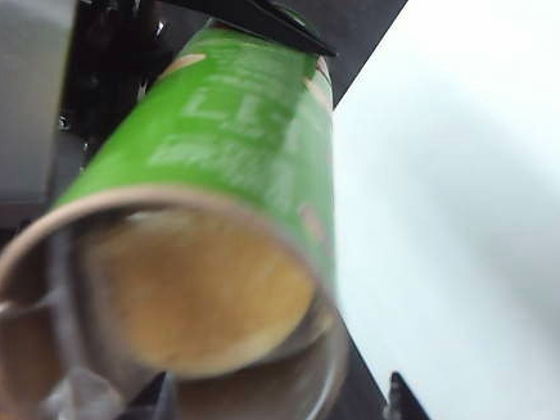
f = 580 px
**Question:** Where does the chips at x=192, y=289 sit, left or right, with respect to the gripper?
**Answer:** Left.

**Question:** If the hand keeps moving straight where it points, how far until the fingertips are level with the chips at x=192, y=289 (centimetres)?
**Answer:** 3.2 cm.

